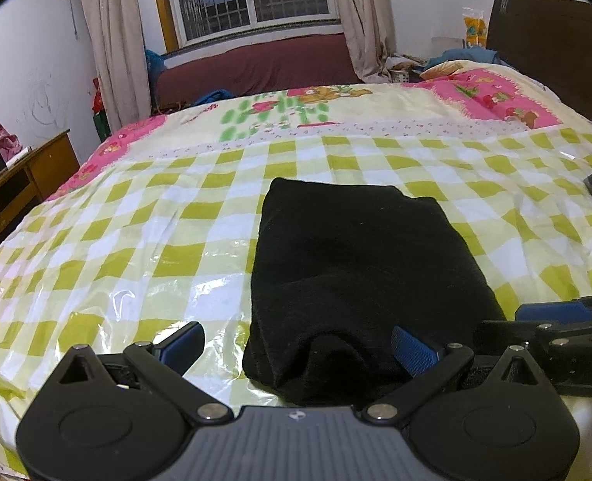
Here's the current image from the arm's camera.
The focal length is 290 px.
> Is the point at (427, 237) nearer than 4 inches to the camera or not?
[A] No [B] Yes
A
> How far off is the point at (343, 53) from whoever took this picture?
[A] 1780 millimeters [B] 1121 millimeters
A
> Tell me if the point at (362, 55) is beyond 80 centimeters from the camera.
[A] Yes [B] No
A
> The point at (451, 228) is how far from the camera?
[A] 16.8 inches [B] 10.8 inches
B
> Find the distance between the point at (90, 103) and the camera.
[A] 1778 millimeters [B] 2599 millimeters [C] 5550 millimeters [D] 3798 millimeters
A
